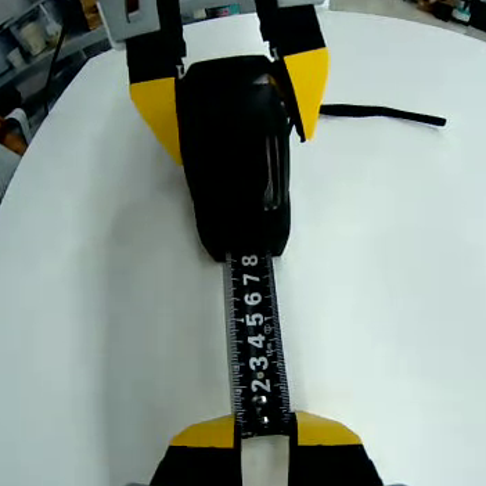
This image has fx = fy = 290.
Question: will need to grip the tape measure, how wide is it
(Unit: cm) Answer in a sentence.
Answer: Edge to edge, the tape measure spans 2.3 cm.

Question: From the tape measure at x=259, y=385, how far is the thin black strap at x=330, y=110? (Unit: cm) Answer in a sentence.
Answer: The tape measure at x=259, y=385 and the thin black strap at x=330, y=110 sit about 19.9 cm from each other.

Question: Is it the thin black strap at x=330, y=110 or the tape measure that's farther from the camera? Answer in a sentence.
Answer: Between the thin black strap at x=330, y=110 and the tape measure, the one lying at greater depth is the thin black strap.

